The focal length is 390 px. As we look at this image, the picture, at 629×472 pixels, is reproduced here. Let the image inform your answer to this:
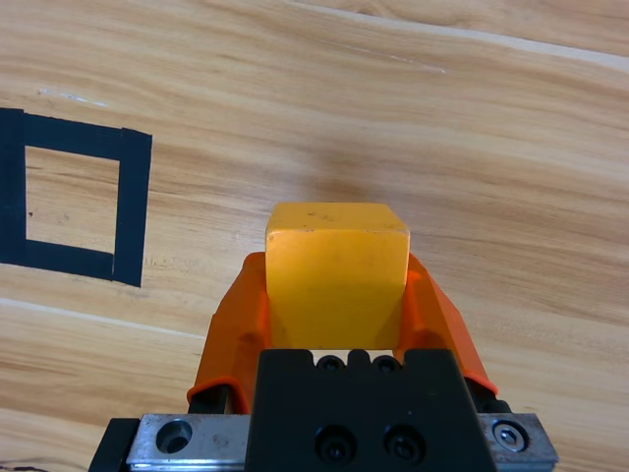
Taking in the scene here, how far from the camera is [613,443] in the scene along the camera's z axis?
0.903 feet

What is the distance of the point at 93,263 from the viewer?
0.856 ft

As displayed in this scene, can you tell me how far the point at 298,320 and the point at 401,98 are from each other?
0.528ft

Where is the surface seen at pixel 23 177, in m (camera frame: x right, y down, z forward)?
(-0.191, -0.044, 0.249)

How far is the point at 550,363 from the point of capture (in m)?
0.262

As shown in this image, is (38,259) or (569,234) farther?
(38,259)

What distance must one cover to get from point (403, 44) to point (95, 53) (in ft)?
0.599

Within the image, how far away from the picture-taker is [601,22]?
8.30 inches

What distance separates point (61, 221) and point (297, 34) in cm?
19.4

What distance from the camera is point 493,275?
249mm

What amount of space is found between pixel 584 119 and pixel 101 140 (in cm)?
29.3

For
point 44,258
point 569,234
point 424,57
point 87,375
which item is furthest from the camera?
point 87,375

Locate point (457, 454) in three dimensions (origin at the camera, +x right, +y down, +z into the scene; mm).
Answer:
(22, 33, 60)

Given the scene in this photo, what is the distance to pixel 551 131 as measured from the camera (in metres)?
0.226

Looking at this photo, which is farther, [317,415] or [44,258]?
[44,258]

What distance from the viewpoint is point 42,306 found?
10.66 inches

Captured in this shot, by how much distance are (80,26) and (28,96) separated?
55 mm

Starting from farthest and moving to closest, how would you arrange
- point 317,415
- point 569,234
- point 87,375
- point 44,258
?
point 87,375, point 44,258, point 569,234, point 317,415

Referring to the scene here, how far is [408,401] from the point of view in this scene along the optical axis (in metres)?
0.068

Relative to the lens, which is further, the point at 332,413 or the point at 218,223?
the point at 218,223

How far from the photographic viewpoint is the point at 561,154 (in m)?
0.229

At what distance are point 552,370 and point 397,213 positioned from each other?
0.513ft

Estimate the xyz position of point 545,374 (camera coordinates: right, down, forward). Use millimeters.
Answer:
(161, 90, 265)
